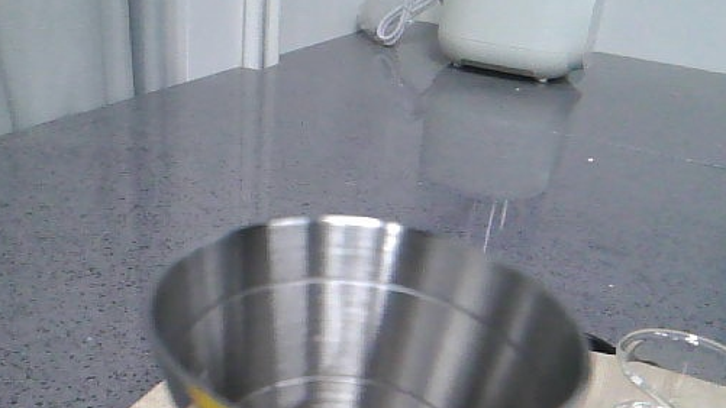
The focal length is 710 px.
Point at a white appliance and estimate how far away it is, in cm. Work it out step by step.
Position in the image: (531, 29)
Opposite edges: (439, 31), (594, 31)
Span in the image = 594 - 439 = 155 px
Real span ≈ 20.2 cm
Distance = focal length * real span / span in the image = 710 * 20.2 / 155 = 92.5 cm
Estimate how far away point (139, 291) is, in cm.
39.7
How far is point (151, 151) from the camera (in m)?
0.596
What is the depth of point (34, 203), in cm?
48.5
